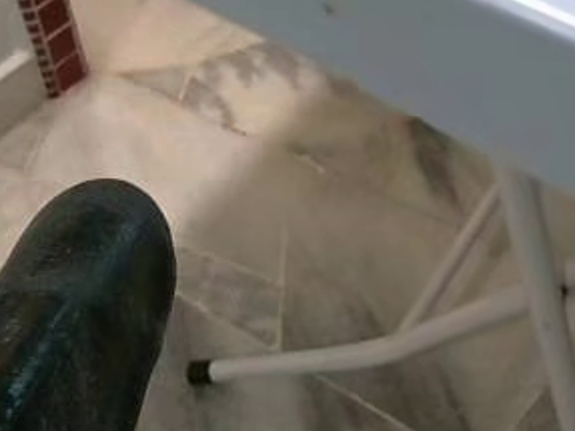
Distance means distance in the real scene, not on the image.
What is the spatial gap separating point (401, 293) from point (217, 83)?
41.9 centimetres

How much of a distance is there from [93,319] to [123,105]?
110.4 cm

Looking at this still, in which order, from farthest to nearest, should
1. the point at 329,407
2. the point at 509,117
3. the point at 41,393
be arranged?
the point at 329,407 → the point at 509,117 → the point at 41,393

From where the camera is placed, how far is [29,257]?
0.275ft

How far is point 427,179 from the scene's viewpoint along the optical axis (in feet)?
3.485

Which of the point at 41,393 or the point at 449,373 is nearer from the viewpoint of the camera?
the point at 41,393

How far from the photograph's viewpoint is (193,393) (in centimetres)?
91.0

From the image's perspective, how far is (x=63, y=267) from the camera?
0.260ft

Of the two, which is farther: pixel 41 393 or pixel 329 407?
pixel 329 407

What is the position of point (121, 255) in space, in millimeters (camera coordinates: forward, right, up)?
(86, -17, -4)

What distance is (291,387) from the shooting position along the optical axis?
2.988 ft

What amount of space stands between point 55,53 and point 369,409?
0.626 metres

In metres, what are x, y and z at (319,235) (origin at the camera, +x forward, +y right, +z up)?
(1.012, 0.040, -0.025)

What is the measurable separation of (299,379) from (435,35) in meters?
0.779

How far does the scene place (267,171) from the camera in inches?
42.23

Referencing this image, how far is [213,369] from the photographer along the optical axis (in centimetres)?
89.6

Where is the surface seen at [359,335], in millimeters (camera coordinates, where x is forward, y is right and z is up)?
(937, 83, -139)

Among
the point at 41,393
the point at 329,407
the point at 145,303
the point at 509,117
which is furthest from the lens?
the point at 329,407

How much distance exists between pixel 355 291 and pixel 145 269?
886 mm

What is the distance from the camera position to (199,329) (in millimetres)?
948

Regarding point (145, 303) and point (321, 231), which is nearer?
point (145, 303)

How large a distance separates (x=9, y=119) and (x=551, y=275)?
812mm

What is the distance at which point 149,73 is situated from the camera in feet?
3.878
